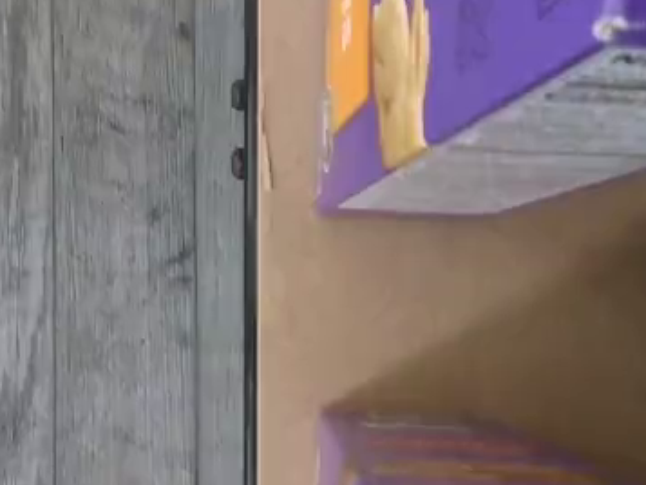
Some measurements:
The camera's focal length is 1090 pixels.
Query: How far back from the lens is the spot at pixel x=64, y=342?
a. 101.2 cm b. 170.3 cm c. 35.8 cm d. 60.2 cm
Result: c
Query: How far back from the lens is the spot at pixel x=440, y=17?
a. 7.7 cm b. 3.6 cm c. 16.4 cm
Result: c
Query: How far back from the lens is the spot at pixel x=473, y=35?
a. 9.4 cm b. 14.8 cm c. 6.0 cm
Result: b
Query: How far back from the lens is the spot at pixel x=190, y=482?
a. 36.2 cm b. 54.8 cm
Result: a
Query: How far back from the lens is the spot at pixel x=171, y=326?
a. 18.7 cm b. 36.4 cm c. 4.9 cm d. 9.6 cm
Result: b
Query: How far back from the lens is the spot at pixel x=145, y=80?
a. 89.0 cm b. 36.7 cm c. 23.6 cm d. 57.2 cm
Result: b
